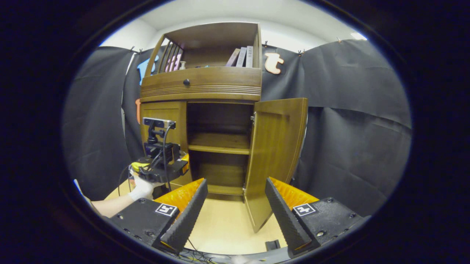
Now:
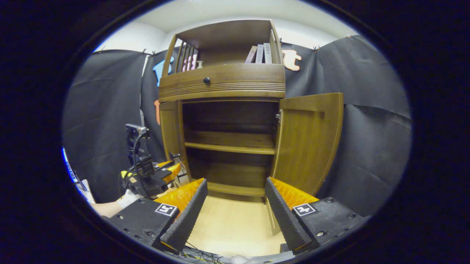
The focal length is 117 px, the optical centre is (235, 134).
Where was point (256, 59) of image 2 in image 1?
[237, 62]
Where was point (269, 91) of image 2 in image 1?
[244, 94]
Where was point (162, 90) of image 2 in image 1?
[144, 89]
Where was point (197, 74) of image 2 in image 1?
[179, 75]
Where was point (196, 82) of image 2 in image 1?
[177, 83]
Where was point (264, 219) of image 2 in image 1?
[244, 217]
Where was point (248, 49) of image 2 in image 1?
[231, 51]
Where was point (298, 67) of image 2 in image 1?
[279, 70]
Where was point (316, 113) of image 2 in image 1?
[283, 116]
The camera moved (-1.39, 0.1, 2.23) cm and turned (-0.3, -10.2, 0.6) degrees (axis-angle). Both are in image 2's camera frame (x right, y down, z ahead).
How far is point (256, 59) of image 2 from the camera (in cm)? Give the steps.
Match in image 1: (237, 62)
Lens distortion: too large to triangulate
Depth: about 55.1 cm
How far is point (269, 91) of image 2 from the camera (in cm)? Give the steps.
Match in image 1: (244, 94)
Lens distortion: too large to triangulate
Depth: about 38.2 cm
